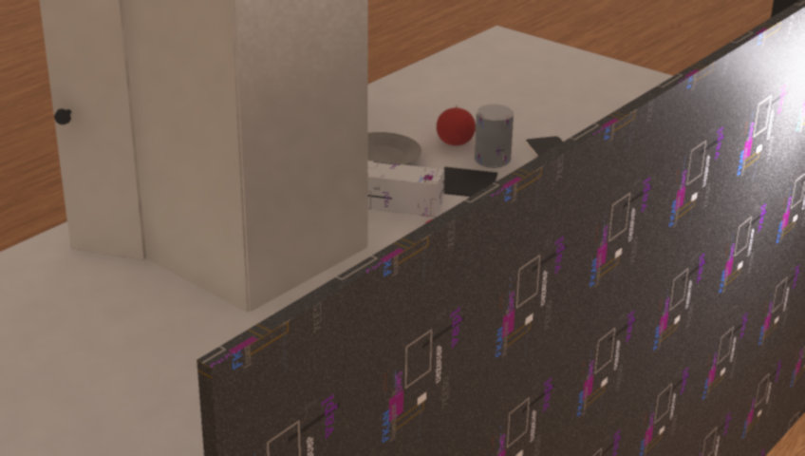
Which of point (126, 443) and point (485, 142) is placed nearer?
point (126, 443)

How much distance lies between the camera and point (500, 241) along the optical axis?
1.586 metres

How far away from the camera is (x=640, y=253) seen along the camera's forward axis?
192.7 cm

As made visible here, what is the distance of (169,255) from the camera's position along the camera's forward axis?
7.314ft

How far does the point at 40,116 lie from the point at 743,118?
279.0 centimetres

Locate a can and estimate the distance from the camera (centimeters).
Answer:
(494, 135), 257.3 centimeters

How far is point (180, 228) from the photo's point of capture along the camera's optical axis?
2.177 metres

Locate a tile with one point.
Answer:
(466, 180)

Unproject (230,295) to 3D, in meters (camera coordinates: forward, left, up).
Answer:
(2.153, 0.284, -0.112)

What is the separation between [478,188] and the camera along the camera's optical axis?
2523 millimetres

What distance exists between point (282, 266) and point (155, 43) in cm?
41.7

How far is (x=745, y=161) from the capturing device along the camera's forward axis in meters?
2.143

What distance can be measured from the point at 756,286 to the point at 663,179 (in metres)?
0.579

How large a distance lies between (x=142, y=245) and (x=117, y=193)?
104 millimetres

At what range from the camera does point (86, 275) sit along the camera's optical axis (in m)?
2.230

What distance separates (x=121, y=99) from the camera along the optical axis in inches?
83.82

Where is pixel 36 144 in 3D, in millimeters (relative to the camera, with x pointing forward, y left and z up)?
(4075, 1141, 259)

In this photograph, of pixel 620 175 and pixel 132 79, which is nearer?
pixel 620 175

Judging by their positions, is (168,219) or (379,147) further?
(379,147)
